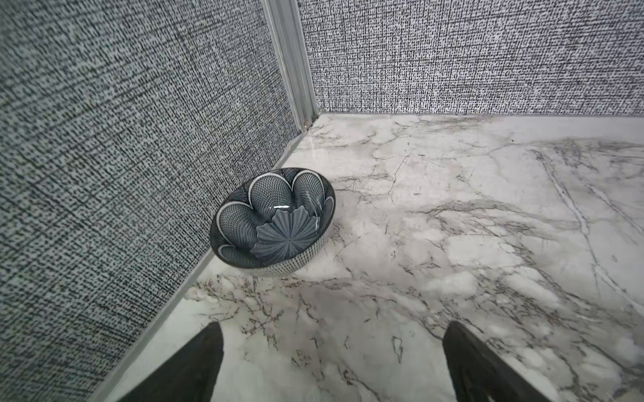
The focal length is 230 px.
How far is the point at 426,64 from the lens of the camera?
0.382 m

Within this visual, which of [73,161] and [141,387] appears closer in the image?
[141,387]

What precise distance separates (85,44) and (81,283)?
202 mm

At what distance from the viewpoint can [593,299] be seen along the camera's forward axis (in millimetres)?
168

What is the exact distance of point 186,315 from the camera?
217 mm

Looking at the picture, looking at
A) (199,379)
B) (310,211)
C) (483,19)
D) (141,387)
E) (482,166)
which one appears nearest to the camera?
(141,387)

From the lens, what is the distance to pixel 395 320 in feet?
0.597

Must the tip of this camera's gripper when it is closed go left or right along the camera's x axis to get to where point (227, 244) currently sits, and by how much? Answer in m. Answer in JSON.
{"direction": "left", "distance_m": 0.093}

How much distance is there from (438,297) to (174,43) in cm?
37.3

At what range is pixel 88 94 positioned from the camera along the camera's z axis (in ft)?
0.662

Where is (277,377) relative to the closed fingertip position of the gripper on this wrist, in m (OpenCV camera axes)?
(-0.040, 0.070, 0.076)

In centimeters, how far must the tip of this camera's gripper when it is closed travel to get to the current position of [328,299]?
11.2

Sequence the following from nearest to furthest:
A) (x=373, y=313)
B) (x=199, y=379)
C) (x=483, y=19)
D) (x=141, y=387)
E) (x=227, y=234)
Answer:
(x=141, y=387), (x=199, y=379), (x=373, y=313), (x=227, y=234), (x=483, y=19)

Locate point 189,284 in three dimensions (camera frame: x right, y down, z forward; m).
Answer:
(-0.151, 0.078, 0.238)

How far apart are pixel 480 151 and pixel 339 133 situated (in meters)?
0.209

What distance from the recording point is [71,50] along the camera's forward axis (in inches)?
7.46

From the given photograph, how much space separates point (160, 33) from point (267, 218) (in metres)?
0.222

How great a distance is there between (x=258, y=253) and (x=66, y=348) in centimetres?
19.2

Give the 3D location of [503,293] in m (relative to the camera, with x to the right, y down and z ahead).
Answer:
(0.139, 0.065, 0.182)

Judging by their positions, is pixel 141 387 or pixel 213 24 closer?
pixel 141 387

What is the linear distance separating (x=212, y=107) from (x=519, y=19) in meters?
0.441

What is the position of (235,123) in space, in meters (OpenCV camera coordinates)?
(-0.151, -0.122, 0.354)

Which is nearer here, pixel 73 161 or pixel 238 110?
pixel 73 161

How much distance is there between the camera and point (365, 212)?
262mm

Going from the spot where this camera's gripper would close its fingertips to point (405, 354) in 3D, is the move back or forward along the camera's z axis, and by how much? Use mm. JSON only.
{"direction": "forward", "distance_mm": 72}

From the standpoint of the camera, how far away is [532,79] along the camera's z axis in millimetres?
342

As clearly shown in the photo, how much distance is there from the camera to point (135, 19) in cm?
22.4
